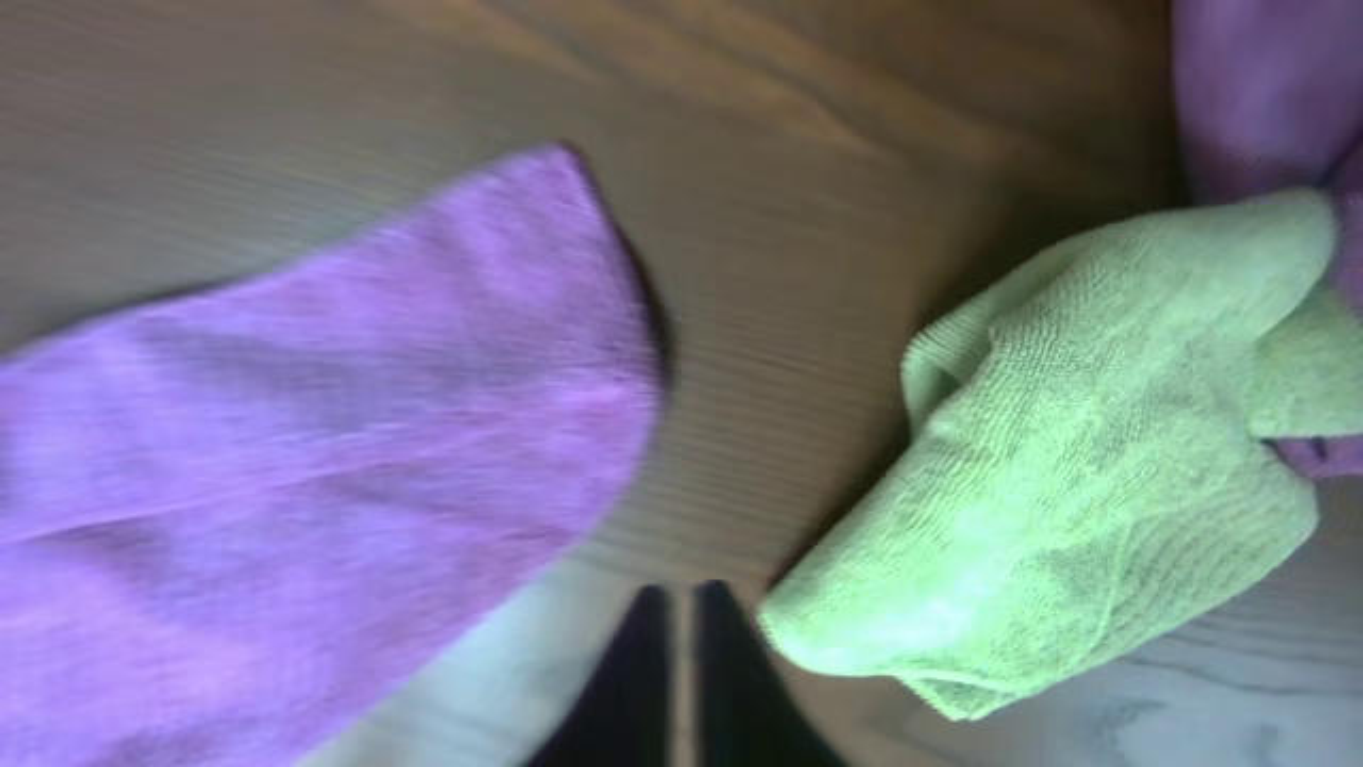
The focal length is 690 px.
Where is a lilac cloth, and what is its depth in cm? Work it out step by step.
Location: (320, 446)
Edges: (226, 288), (384, 691)
Apparent size = sqrt((384 - 226)**2 + (691 - 288)**2) = 433 px
Real size ~ 16.4 cm
Distance from the camera = focal length * real size / apparent size = 690 * 16.4 / 433 = 26.1 cm
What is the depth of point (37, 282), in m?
0.223
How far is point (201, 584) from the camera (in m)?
0.257
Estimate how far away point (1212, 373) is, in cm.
20.1
